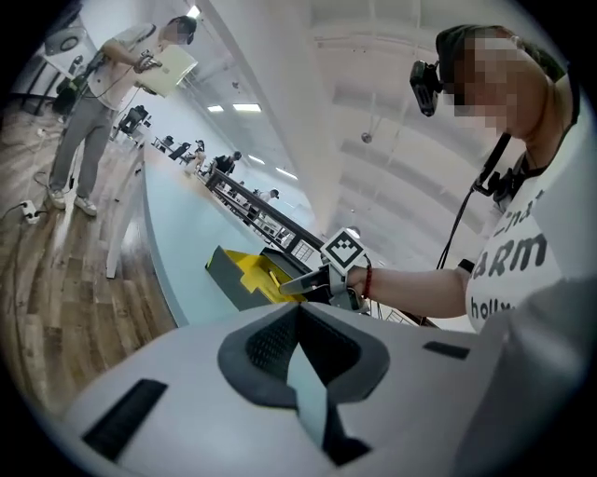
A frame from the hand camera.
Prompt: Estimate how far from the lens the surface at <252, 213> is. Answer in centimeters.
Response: Its depth is about 276.0 cm.

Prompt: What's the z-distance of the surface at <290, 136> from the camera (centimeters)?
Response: I'd estimate 214.7 cm.

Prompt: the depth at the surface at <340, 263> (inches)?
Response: Roughly 9.3 in.

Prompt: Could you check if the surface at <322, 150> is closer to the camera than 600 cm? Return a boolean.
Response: true

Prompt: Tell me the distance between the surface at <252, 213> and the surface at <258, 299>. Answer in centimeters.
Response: 276.3 cm or so.

